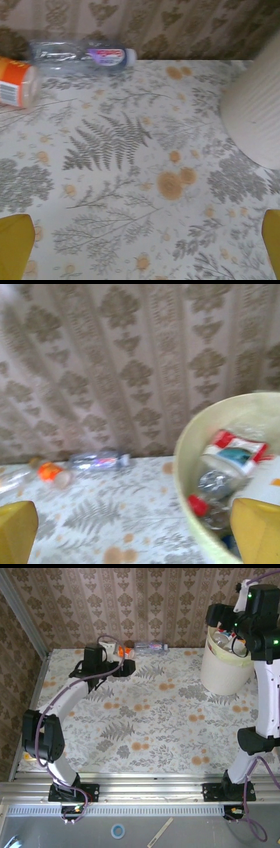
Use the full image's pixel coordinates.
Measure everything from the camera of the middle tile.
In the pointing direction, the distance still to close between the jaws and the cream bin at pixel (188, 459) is 241 mm.
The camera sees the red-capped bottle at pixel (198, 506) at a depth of 339 mm.
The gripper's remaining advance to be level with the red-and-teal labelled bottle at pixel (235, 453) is 232 mm.
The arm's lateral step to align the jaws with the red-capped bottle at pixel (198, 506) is 100 mm to the right.
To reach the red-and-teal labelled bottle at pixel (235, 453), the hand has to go right.
